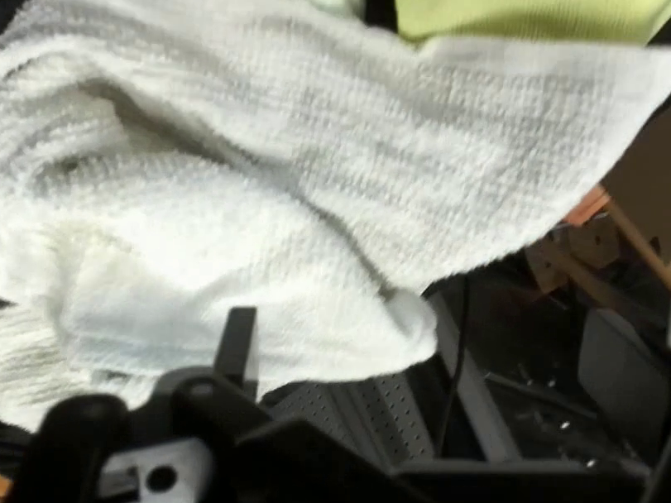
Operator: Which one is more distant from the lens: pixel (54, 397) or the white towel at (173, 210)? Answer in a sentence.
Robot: From the camera's viewpoint, the farther of pixel (54, 397) and the white towel at (173, 210) is pixel (54, 397).
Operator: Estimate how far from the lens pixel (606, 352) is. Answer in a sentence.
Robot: From the viewpoint of this photo, pixel (606, 352) is 152 mm away.
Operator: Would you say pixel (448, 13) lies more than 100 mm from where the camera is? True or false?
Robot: true
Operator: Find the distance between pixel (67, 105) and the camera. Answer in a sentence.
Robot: Along the camera's viewing axis, pixel (67, 105) is 235 mm out.
